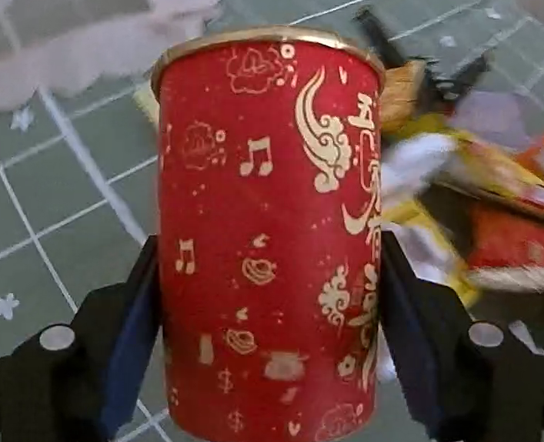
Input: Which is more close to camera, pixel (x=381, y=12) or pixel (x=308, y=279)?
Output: pixel (x=308, y=279)
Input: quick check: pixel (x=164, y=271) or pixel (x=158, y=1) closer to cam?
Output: pixel (x=164, y=271)
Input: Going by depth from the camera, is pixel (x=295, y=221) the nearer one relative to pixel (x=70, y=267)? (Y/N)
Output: Y.
